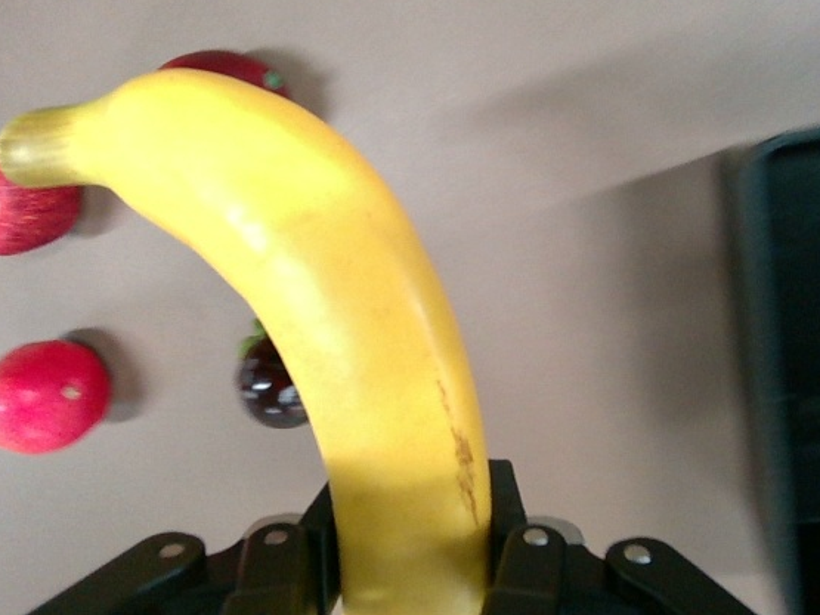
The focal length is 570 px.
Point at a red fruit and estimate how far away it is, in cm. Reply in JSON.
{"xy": [46, 393], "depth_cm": 36.4}
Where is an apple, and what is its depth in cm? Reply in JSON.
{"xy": [240, 65], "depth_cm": 29.0}
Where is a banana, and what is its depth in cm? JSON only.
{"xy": [213, 157], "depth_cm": 11.0}
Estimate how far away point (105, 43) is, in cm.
34.5
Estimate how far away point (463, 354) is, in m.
0.130
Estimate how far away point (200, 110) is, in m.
0.112
